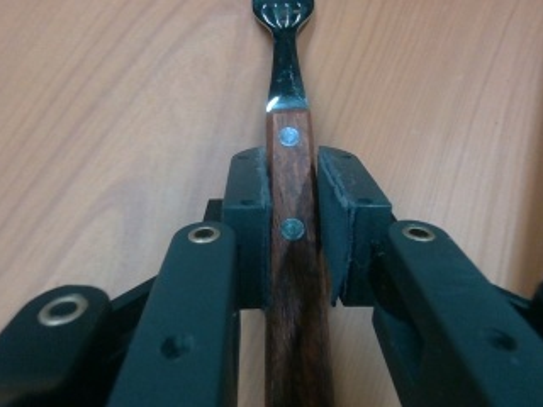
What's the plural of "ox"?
Oxen
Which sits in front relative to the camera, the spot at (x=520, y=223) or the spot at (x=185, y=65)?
The spot at (x=520, y=223)
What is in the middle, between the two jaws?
A wooden utensil handle
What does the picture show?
A black robot gripper has its two fingers on either side of the riveted wooden handle of a metal utensil on a wood-grain surface.
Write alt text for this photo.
A wooden-handled utensil between the jaws of a black gripper above a wood-grain surface.
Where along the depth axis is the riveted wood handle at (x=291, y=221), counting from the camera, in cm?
8.7 cm
